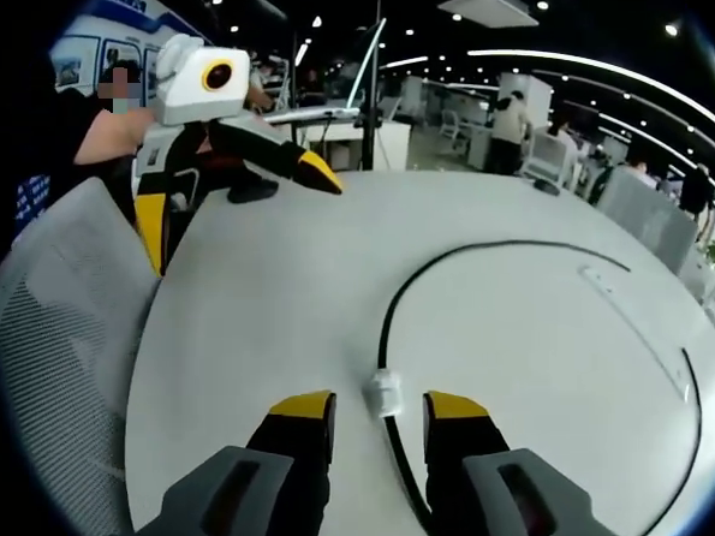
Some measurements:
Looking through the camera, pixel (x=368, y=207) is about 16.1 inches away.
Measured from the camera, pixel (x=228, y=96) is 6.0 inches away.
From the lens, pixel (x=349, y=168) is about 82.3 inches away.
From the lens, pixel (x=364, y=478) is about 4.5 inches away.
